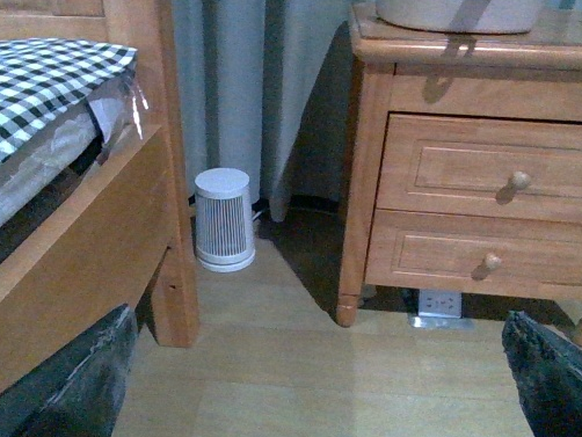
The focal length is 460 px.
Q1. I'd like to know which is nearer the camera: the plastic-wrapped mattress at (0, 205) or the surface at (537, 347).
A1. From the camera's viewpoint, the closer of the plastic-wrapped mattress at (0, 205) and the surface at (537, 347) is the surface at (537, 347).

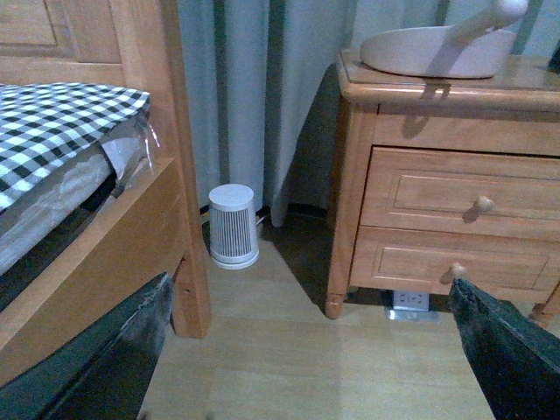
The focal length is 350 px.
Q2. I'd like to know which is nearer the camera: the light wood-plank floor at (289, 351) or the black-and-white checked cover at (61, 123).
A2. From the camera's viewpoint, the closer of the light wood-plank floor at (289, 351) and the black-and-white checked cover at (61, 123) is the black-and-white checked cover.

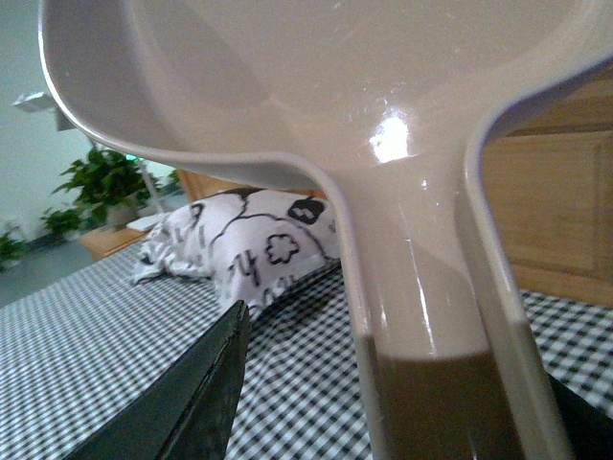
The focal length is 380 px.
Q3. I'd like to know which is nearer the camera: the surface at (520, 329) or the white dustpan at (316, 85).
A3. From the camera's viewpoint, the closer of the surface at (520, 329) and the white dustpan at (316, 85) is the surface at (520, 329).

